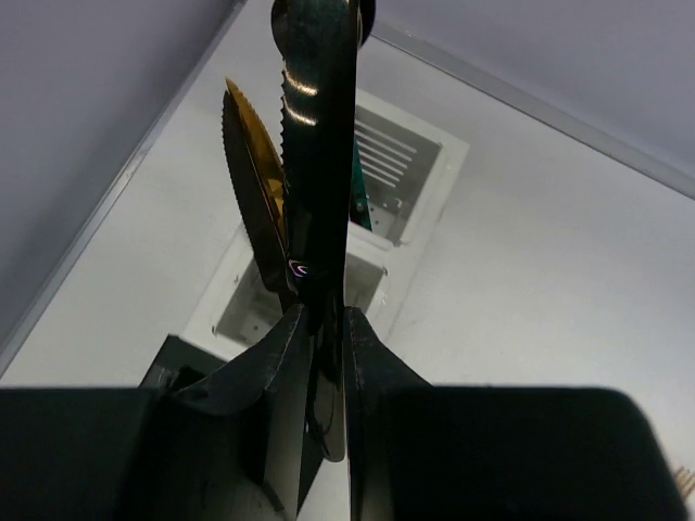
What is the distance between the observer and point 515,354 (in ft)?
1.250

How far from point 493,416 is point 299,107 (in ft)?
0.300

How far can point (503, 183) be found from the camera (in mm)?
416

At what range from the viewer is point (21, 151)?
0.993 ft

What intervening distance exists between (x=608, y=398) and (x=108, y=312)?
38.6 cm

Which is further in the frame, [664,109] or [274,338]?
[664,109]

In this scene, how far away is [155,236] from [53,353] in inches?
4.87

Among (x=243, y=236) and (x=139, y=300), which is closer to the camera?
(x=243, y=236)

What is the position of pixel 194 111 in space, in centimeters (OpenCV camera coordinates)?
(-14.0, -14.7, 39.8)

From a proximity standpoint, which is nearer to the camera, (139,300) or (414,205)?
(414,205)

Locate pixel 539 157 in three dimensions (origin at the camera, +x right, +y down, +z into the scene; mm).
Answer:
(198, -110, 427)

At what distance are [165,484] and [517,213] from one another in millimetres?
422

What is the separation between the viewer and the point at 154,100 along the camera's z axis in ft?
1.361

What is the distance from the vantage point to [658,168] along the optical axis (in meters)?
0.443

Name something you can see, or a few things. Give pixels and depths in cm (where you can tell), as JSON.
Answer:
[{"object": "gold serrated knife", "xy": [252, 185]}, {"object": "dark serrated knife", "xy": [320, 130], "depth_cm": 10.8}]

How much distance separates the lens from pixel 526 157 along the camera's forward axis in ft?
1.395

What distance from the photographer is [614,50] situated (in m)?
0.371

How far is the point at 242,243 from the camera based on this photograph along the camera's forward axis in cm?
24.3
